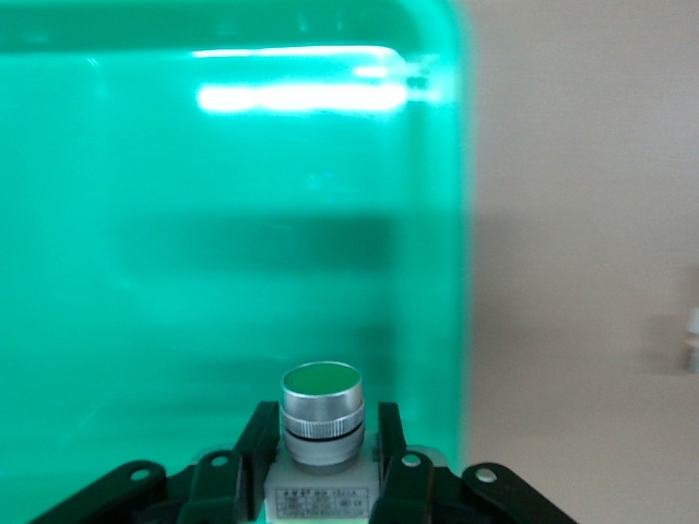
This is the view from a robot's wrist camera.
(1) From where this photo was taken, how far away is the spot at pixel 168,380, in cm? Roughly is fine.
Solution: 23 cm or so.
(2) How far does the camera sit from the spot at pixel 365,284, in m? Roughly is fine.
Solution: Approximately 0.22 m.
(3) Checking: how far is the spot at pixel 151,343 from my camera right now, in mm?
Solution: Estimated at 224 mm.
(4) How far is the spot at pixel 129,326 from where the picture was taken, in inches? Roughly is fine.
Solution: It's roughly 9 in from the lens.
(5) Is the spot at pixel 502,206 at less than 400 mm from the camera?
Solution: Yes.
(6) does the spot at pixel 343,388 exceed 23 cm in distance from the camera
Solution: No.
